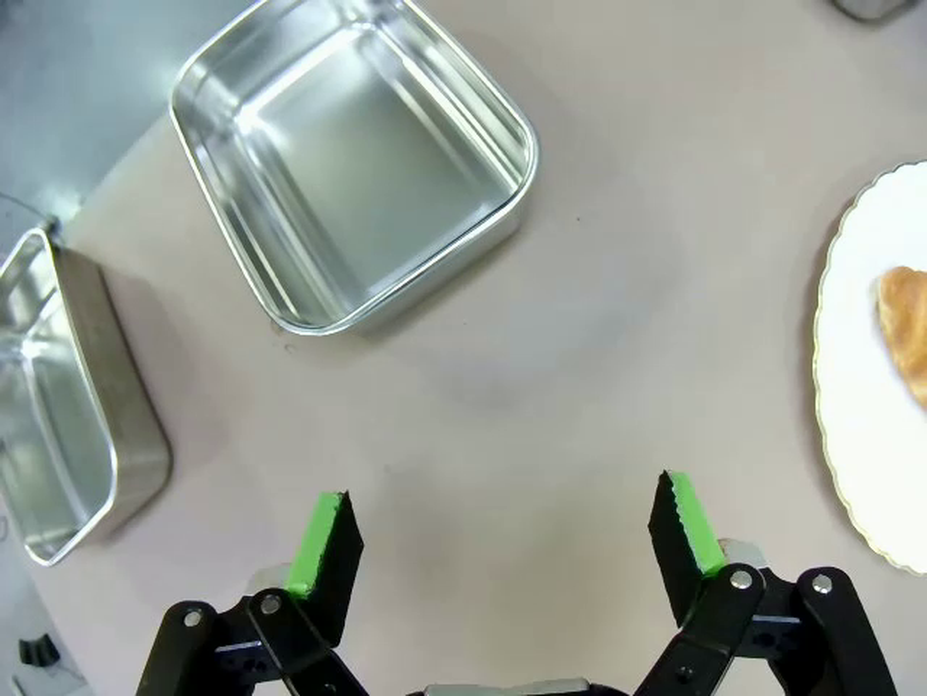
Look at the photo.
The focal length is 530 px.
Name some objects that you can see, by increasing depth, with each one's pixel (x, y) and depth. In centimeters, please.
black plastic part: [697, 660], 6.9 cm
black plastic part: [326, 606], 10.3 cm
black plastic part: [682, 579], 10.4 cm
white plate: [874, 429], 19.4 cm
square metal container: [351, 157], 26.2 cm
square metal container: [83, 447], 28.3 cm

